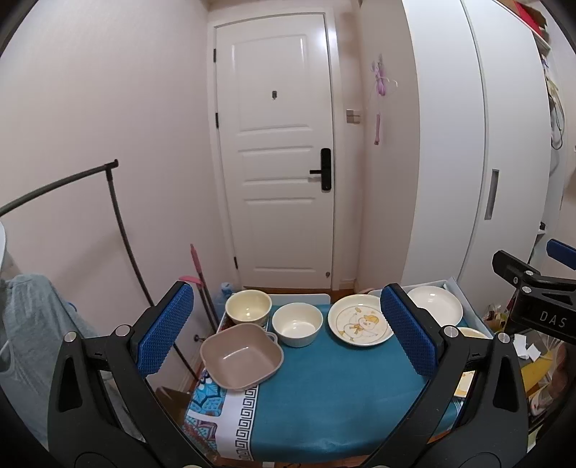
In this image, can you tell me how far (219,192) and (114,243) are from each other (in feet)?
2.705

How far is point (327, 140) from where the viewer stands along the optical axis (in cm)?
115.1

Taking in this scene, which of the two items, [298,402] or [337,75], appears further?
[337,75]

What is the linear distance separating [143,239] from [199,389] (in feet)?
1.892

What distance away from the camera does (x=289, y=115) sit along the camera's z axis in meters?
1.111

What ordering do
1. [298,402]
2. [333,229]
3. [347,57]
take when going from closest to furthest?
[298,402] < [347,57] < [333,229]

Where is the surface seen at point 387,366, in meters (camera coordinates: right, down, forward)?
(0.198, 0.286, 0.342)

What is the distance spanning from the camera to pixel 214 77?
3.385 feet

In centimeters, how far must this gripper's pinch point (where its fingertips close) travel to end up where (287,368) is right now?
35.3

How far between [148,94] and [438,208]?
3.655ft

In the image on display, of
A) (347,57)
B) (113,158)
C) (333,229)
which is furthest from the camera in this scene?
(333,229)

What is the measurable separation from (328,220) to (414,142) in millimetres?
824

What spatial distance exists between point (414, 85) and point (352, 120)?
633mm

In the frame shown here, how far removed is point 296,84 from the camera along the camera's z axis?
3.406 feet

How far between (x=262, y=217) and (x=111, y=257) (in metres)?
0.941

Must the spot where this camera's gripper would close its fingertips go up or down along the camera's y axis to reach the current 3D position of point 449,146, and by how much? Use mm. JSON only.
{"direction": "up", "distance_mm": 265}

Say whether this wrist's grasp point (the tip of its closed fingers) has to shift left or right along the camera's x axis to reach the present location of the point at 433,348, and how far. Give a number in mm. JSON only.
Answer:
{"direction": "right", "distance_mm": 54}

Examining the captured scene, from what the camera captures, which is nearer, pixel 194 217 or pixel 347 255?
pixel 194 217

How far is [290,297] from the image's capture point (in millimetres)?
540

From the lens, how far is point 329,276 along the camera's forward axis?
150.2cm

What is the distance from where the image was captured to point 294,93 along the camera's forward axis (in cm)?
105.7

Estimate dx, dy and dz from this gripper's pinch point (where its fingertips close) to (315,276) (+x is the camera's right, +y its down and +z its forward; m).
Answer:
(0.190, 0.334, 1.381)

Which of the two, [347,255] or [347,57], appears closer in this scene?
[347,57]

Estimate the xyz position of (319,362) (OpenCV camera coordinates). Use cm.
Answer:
(6.4, 28.1, 38.3)

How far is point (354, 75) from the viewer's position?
3.245 feet

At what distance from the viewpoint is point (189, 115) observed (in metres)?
0.944

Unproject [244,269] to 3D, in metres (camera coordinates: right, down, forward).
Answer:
(-0.304, 0.322, 1.524)
